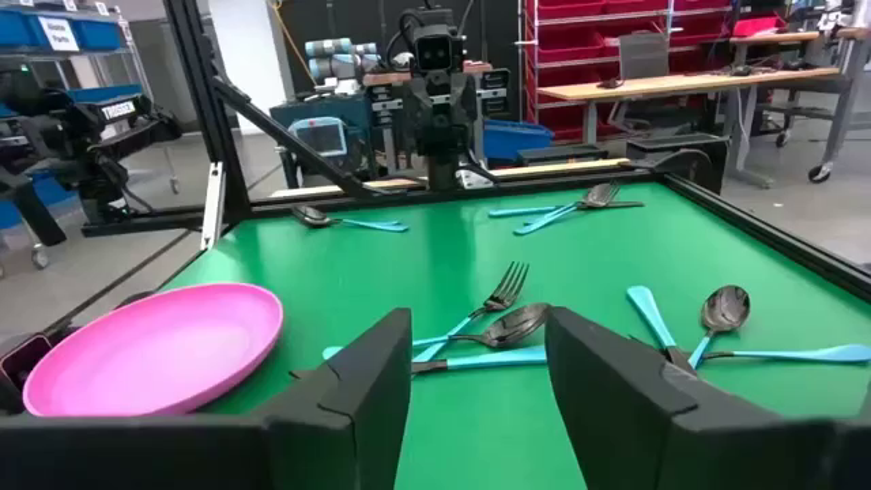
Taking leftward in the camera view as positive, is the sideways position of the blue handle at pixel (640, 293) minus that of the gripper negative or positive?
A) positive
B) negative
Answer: B
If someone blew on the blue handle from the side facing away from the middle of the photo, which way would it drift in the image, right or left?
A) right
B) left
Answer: B
